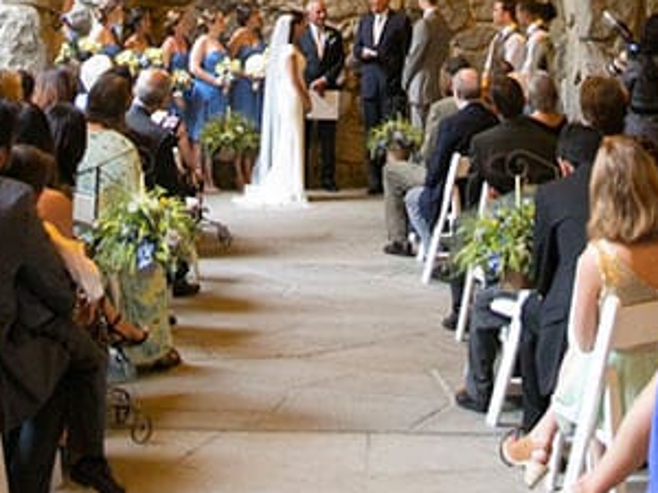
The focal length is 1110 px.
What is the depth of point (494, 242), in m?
4.113
